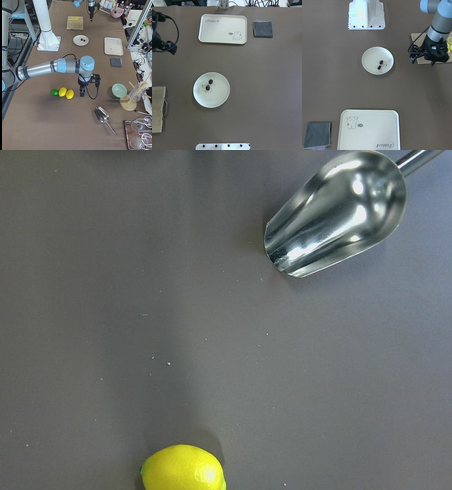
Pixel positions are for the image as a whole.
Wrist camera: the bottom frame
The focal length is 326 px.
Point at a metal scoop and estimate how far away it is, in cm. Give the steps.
Location: (332, 213)
Opposite edges: (321, 167), (386, 237)
Apparent size = √((386 - 321)² + (237 - 167)²) = 96 px
True size ≈ 9.6 cm
Depth = focal length · true size / apparent size = 326 · 9.6 / 96 = 32.6 cm
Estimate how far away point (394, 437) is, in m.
0.38
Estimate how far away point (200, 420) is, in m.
0.38
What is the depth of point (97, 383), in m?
0.38
